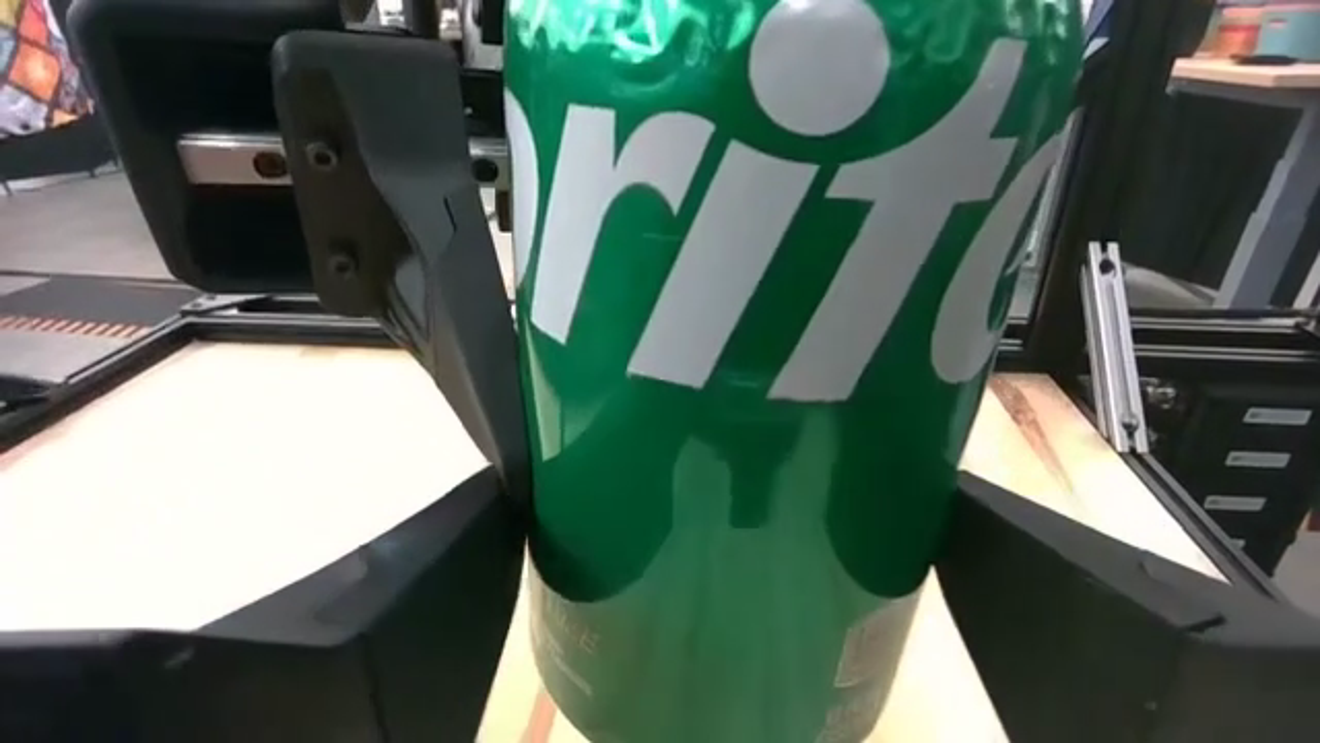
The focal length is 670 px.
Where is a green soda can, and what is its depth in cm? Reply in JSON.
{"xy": [786, 153], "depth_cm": 6.1}
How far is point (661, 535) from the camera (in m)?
0.079
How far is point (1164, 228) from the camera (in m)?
2.748
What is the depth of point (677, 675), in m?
0.087
